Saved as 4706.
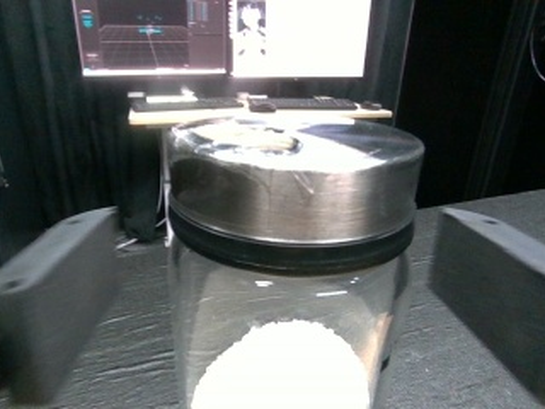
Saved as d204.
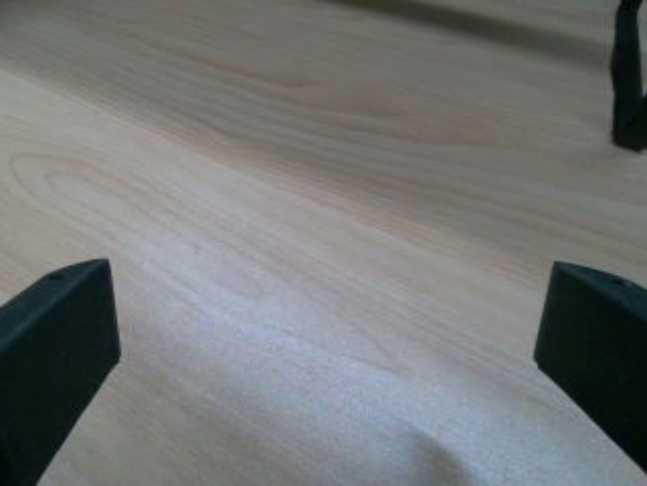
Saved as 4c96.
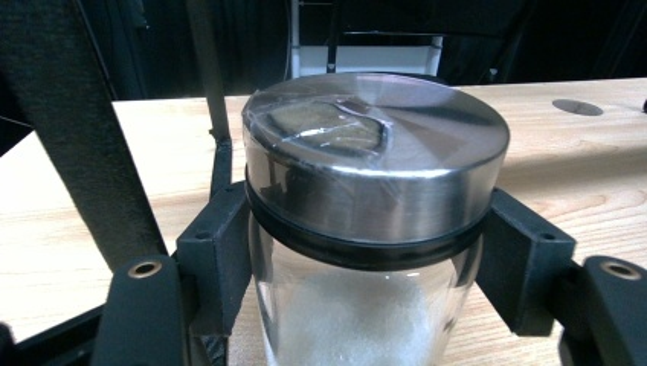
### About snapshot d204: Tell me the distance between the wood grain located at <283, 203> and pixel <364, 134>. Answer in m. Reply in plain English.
In the real scene, the wood grain located at <283, 203> and pixel <364, 134> are separated by 0.06 metres, point to point.

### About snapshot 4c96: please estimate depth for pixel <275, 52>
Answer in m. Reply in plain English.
In camera coordinates, pixel <275, 52> has a depth of 1.74 metres.

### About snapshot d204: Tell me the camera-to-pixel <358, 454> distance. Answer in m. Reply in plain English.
Pixel <358, 454> lies at roughly 0.10 metres from the camera.

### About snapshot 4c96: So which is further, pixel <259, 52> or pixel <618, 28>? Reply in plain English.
Measured from the camera, the farther of pixel <259, 52> and pixel <618, 28> is pixel <259, 52>.

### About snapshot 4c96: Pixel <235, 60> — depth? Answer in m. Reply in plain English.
The distance between the lens and pixel <235, 60> is 1.80 metres.

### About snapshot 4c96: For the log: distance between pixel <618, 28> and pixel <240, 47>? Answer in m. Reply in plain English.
The distance separating pixel <618, 28> and pixel <240, 47> is roughly 1.59 metres.

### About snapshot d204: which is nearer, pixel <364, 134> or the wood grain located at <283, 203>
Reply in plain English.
Of pixel <364, 134> and the wood grain located at <283, 203>, the one in front from the camera's view is the wood grain located at <283, 203>.

